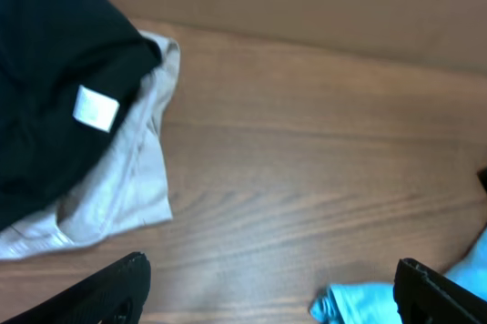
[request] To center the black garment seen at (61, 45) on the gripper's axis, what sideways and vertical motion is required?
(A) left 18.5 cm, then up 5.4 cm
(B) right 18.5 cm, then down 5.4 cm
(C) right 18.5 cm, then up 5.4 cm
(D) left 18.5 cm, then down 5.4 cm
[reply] A
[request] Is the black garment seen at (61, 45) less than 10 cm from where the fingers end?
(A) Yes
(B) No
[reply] B
